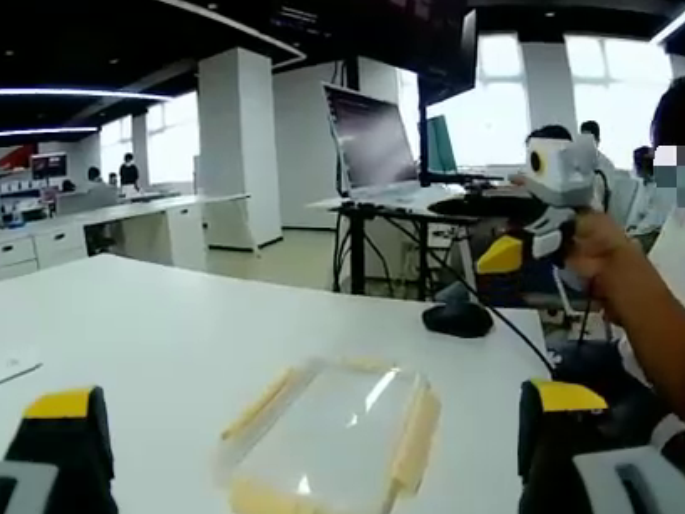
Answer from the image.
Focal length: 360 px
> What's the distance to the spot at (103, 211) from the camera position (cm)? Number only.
269.9
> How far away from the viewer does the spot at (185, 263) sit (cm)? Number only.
277.8
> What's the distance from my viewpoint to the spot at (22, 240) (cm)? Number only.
149.9
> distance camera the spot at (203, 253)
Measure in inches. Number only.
116.8
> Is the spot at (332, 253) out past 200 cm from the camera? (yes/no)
yes
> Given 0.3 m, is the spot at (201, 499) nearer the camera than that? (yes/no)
yes
